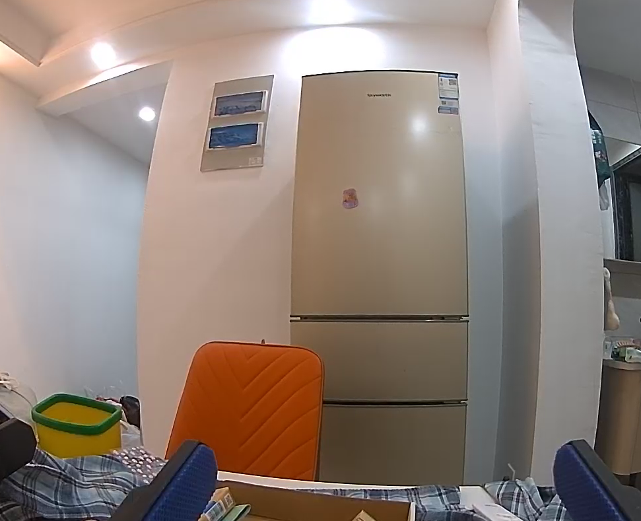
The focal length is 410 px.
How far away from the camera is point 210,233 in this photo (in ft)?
6.10

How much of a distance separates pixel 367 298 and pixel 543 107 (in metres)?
0.94

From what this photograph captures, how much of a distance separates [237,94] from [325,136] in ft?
3.08

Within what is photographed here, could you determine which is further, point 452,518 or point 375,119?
point 375,119

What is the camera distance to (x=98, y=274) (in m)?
3.12

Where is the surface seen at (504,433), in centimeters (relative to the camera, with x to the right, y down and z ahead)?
(72.7, 68.2, 139.1)

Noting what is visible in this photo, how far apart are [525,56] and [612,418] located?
1.40m

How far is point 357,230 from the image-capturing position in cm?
120.1

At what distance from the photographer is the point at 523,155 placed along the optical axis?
133.3cm

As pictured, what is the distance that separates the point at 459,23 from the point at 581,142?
3.425 feet

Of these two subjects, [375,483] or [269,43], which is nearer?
[375,483]

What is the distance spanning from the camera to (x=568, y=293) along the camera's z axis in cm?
112.8

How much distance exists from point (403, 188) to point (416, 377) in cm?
56.3

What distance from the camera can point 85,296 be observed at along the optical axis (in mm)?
2967

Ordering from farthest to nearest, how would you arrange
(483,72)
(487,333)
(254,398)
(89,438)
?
(483,72), (487,333), (254,398), (89,438)

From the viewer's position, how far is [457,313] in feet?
3.65

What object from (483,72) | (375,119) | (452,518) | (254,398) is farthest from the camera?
(483,72)

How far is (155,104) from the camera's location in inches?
102.49

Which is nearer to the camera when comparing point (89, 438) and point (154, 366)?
point (89, 438)

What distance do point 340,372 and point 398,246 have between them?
1.324 ft

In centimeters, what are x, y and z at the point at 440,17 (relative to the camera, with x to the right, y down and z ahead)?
(54.8, -128.5, 176.5)

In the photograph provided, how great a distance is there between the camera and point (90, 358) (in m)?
2.96

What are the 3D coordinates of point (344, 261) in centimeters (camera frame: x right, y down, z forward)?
(7.1, 0.4, 119.3)
